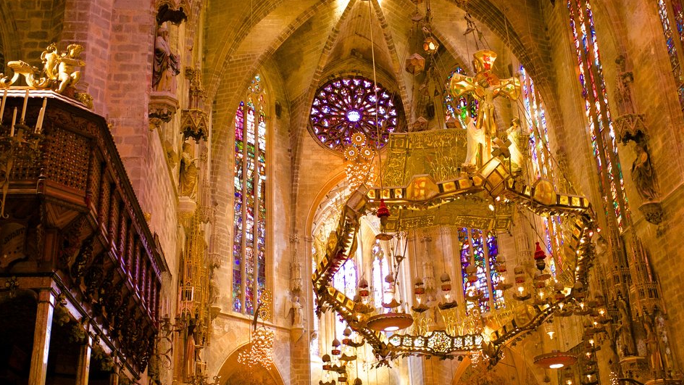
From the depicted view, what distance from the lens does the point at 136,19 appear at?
435 inches

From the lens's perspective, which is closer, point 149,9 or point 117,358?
point 117,358

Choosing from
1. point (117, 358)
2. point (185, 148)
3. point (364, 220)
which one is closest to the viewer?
point (117, 358)

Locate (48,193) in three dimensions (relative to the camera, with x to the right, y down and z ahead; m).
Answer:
(-2.42, 0.01, 6.42)

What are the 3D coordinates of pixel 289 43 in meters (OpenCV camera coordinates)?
(-1.70, -4.81, 25.27)

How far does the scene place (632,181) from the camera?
15591 millimetres

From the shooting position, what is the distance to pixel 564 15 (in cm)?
1893

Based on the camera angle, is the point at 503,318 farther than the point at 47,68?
Yes

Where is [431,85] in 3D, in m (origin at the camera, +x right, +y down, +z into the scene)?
(2.96, -3.55, 25.83)

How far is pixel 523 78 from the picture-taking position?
22.2m

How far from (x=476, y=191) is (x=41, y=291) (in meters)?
5.85

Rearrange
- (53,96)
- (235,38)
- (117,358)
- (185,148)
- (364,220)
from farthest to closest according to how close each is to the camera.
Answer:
(364,220)
(235,38)
(185,148)
(117,358)
(53,96)

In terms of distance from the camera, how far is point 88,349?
743cm

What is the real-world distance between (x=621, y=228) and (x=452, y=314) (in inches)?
170

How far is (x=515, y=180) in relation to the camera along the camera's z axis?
1049cm

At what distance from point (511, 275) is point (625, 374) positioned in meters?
7.62

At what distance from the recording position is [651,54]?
15.0m

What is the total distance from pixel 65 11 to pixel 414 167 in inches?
214

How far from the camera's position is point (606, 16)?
16210 mm

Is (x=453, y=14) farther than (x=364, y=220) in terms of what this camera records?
No

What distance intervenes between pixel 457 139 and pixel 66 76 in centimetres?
636

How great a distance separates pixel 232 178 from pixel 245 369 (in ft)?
17.8

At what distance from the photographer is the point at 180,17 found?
36.3ft
